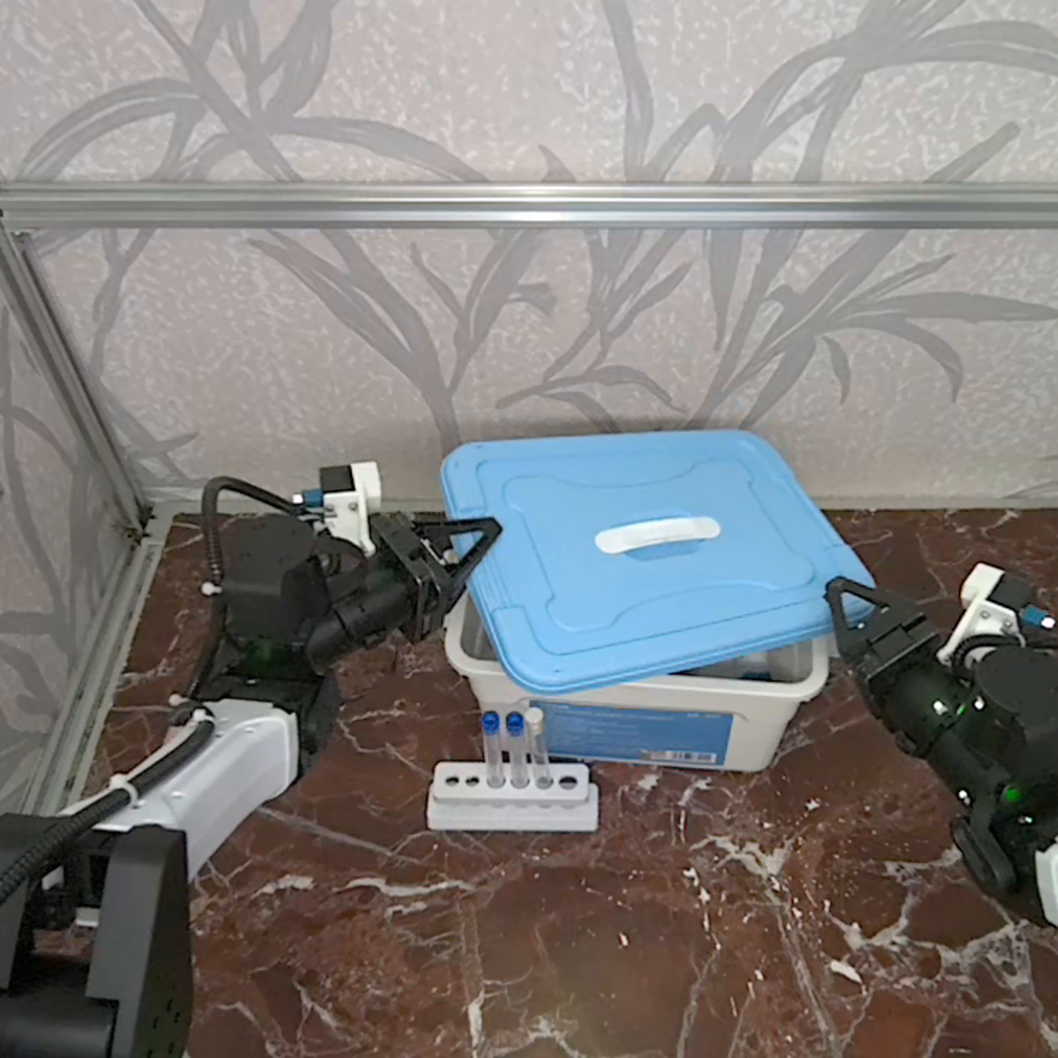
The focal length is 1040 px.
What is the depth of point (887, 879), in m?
0.949
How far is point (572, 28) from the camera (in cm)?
87.7
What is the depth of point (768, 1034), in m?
0.861
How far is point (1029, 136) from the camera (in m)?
0.950
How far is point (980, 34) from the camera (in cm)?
88.6
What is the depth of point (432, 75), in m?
0.904
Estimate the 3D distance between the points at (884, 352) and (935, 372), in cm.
6.6
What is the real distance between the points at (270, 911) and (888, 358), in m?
0.847
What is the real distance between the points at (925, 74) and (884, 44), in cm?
4.8
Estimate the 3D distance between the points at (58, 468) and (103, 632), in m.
0.190
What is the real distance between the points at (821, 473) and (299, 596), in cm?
74.5
